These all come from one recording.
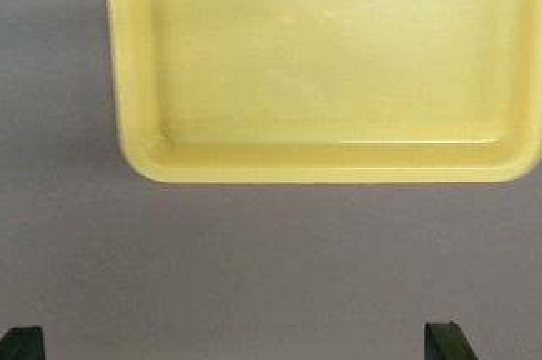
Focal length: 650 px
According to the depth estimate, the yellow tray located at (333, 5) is 50 centimetres from the camera.
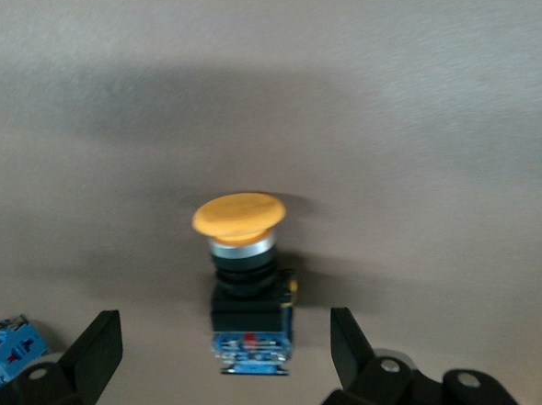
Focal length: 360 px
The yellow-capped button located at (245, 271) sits 15 centimetres from the camera.
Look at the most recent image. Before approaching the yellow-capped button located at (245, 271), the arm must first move 1 centimetre right and 3 centimetres up.
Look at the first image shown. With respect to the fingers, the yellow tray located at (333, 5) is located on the right.
